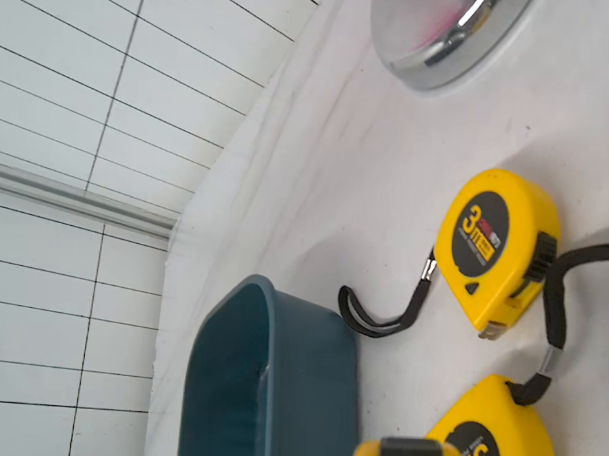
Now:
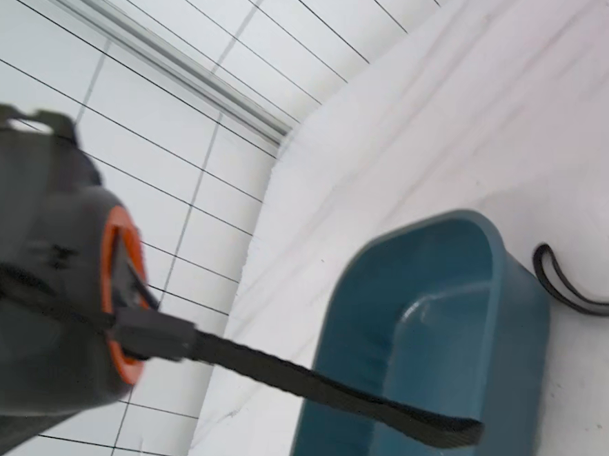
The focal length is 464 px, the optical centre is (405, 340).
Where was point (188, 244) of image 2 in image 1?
[93, 355]
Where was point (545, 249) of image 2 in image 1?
[346, 289]
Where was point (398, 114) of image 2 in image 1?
[245, 191]
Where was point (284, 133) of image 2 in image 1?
[170, 227]
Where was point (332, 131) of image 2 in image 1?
[203, 218]
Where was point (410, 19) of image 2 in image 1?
[244, 104]
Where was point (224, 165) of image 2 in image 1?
[117, 271]
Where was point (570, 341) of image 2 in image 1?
[373, 361]
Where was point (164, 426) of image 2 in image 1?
out of view
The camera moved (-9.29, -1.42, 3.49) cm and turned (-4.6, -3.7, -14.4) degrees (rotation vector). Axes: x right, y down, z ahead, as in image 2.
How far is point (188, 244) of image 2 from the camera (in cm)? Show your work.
In image 1: (93, 355)
Lens distortion: small, but non-square pixels can throw off triangulation
Estimated depth ~ 74.9 cm
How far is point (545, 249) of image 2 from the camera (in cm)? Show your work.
In image 1: (346, 289)
Lens distortion: small, but non-square pixels can throw off triangulation
Estimated depth ~ 28.2 cm
